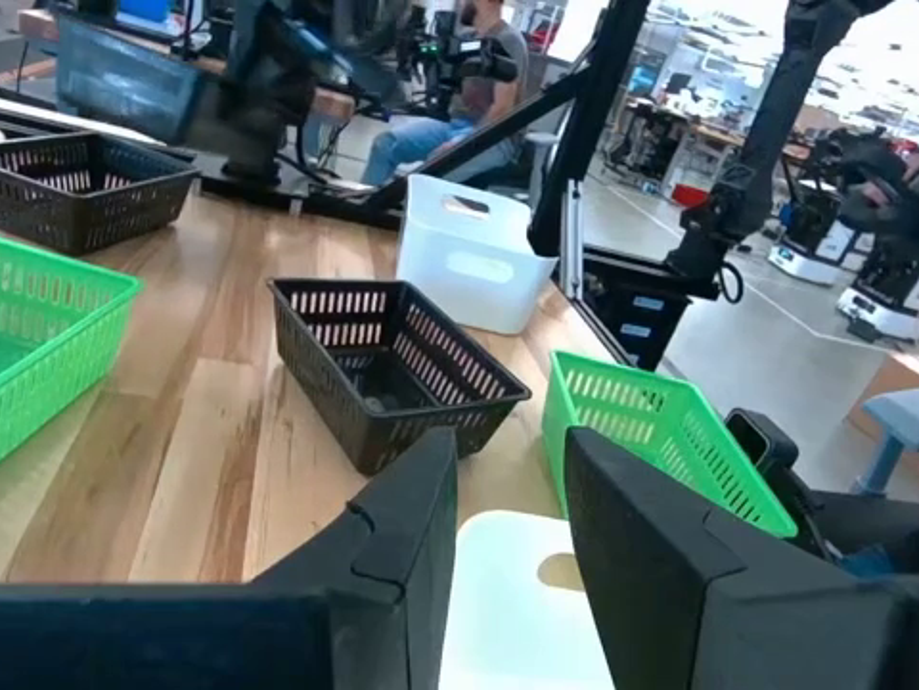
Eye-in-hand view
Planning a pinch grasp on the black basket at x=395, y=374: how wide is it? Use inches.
6.7
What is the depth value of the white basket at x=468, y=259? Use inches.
21.6
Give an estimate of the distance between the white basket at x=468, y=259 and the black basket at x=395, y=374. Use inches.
5.5
